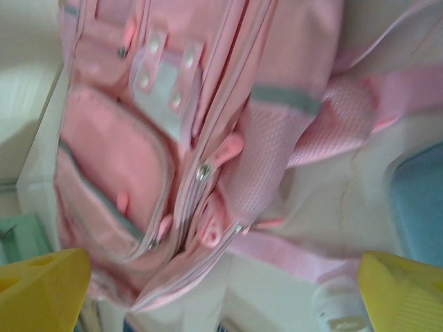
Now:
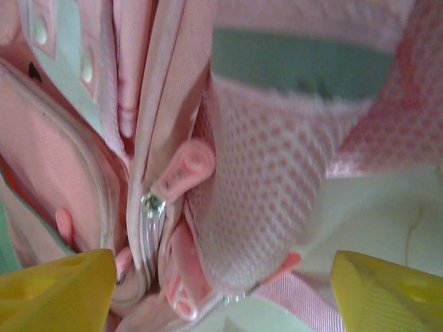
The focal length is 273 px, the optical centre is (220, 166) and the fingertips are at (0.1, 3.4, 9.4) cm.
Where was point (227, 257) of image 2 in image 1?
[248, 190]
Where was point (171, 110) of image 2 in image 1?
[224, 119]
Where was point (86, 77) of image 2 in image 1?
[175, 103]
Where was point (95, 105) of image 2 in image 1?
[178, 118]
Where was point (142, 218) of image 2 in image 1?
[192, 184]
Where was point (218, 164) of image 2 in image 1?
[246, 142]
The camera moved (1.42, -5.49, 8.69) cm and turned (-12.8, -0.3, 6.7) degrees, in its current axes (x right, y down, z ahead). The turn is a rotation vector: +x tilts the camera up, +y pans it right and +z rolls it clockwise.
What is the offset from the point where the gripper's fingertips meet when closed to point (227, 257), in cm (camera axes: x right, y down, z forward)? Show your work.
Match in image 1: (248, 190)
Lens distortion: small
With the camera's turn undone = (248, 190) rotated by (12.8, 0.3, -6.7) degrees = (249, 125)
Parallax in y = 125 − 257 = -132 px
Pixels from centre = 125 − 166 = -41 px
Depth = (focal length × move down − pixels from centre × move ahead) ÷ parallax = (273 × (-5.49) − (-41) × 8.69) ÷ (-132) = (-1498.77 − (-356.29)) ÷ (-132) = -1142.48 ÷ (-132) = 8.7 cm
Right of the camera = (x − centre x) × depth ÷ focal length = (227 − 220) × 8.7 ÷ 273 = 0.2 cm
Down from the camera = (y − centre y) × depth ÷ focal length = (257 − 166) × 8.7 ÷ 273 = 2.9 cm
From the fingertips = (right, down, depth) − fingertips = (0.2, 2.9, 8.7) − (0.1, 3.4, 9.4) = (0.1, -0.5, -0.7) cm
Is that point where the fingertips would close? yes
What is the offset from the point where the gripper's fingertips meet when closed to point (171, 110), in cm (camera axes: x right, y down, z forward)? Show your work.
Match in image 1: (224, 119)
Lens distortion: small
With the camera's turn undone = (224, 119) rotated by (12.8, 0.3, -6.7) degrees = (216, 52)
Parallax in y = 52 − 110 = -58 px
Pixels from centre = 52 − 166 = -114 px
Depth = (focal length × move down − pixels from centre × move ahead) ÷ parallax = (273 × (-5.49) − (-114) × 8.69) ÷ (-58) = (-1498.77 − (-990.66)) ÷ (-58) = -508.11 ÷ (-58) = 8.8 cm
Right of the camera = (x − centre x) × depth ÷ focal length = (171 − 220) × 8.8 ÷ 273 = -1.6 cm
Down from the camera = (y − centre y) × depth ÷ focal length = (110 − 166) × 8.8 ÷ 273 = -1.8 cm
From the fingertips = (right, down, depth) − fingertips = (-1.6, -1.8, 8.8) − (0.1, 3.4, 9.4) = (-1.7, -5.2, -0.6) cm
Is that point where the fingertips would close? no
